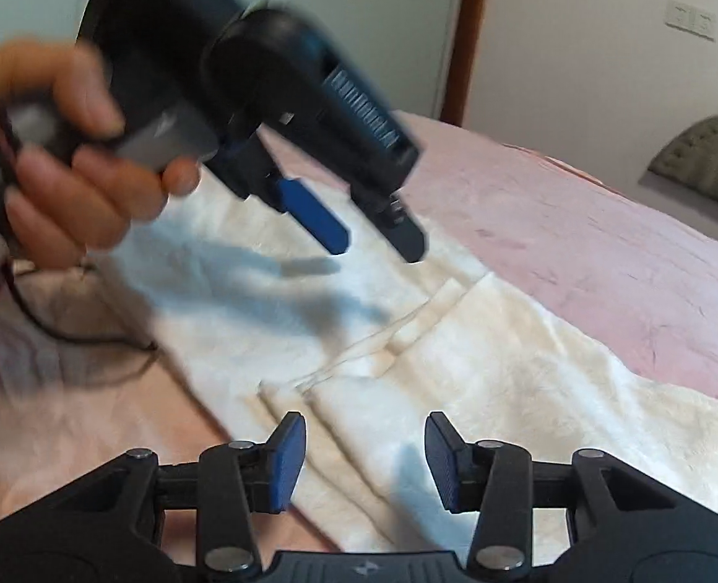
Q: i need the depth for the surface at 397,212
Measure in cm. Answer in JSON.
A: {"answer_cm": 20.0}
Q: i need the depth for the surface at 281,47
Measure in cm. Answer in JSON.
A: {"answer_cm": 13.1}
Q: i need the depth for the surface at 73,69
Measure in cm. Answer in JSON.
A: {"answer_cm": 12.8}
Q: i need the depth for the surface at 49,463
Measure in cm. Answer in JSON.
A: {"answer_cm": 15.7}
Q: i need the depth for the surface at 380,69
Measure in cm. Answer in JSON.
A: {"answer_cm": 132.7}
